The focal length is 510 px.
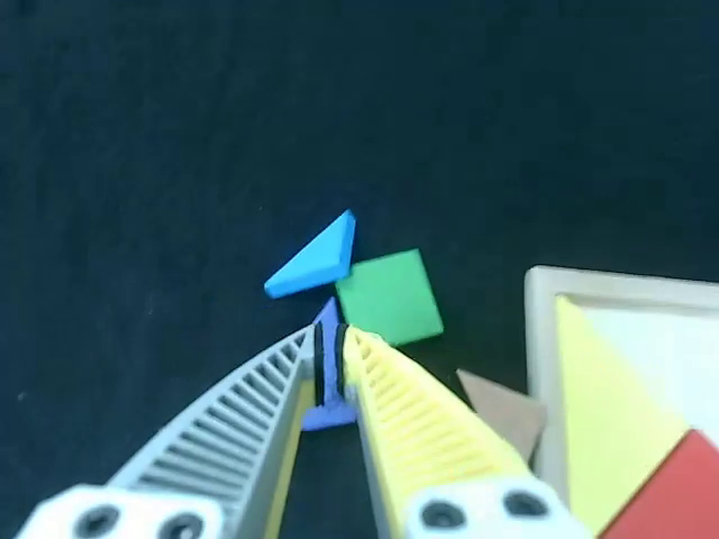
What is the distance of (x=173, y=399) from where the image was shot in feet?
0.621

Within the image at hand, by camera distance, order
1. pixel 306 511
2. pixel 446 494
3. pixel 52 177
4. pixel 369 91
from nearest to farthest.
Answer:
1. pixel 446 494
2. pixel 306 511
3. pixel 52 177
4. pixel 369 91

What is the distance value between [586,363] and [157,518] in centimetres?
18.1

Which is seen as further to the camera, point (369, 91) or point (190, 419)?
point (369, 91)

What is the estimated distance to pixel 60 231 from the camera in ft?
0.682

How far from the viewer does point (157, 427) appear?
0.186m

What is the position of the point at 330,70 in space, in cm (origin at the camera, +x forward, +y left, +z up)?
(24.4, 0.8, 9.2)

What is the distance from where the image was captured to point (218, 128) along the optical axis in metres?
0.229

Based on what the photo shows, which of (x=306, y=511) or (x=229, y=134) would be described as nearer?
(x=306, y=511)

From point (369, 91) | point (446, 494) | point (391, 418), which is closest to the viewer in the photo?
point (446, 494)

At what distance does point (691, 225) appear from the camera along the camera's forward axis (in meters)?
0.229

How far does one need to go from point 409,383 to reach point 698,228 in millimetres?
191

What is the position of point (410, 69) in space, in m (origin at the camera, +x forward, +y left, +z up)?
(0.247, -0.031, 0.094)

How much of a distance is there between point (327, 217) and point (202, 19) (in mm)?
119

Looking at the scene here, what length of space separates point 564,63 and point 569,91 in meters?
0.017

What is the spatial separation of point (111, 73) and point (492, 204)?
0.182 meters

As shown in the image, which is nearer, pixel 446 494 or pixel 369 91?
pixel 446 494

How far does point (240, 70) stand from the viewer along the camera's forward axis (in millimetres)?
240

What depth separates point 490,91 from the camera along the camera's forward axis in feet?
0.808

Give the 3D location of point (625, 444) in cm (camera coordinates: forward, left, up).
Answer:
(19.5, -10.5, -6.9)

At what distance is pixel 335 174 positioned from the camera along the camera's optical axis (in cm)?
22.6

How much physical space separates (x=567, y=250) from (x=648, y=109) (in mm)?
91

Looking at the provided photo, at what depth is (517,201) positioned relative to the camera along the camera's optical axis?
0.228 m
